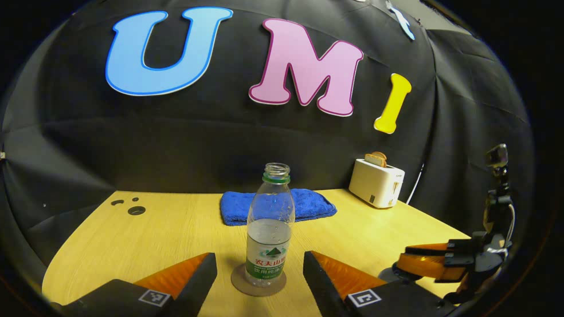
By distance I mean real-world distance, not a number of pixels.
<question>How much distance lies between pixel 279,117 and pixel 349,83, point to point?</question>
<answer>About 0.254 m, straight-line.</answer>
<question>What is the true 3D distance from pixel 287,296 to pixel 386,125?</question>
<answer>0.628 m or so.</answer>
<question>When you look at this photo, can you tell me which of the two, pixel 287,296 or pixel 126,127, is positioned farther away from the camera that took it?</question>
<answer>I'd go with pixel 126,127.</answer>
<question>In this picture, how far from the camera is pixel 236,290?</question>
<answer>About 0.194 m from the camera.</answer>
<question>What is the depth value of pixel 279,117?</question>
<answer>About 0.443 m from the camera.</answer>
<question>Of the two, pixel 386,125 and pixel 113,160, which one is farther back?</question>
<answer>I'd go with pixel 386,125.</answer>
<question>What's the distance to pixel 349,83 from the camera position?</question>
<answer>The depth is 0.479 m.</answer>
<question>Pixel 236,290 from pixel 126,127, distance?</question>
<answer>About 0.428 m apart.</answer>
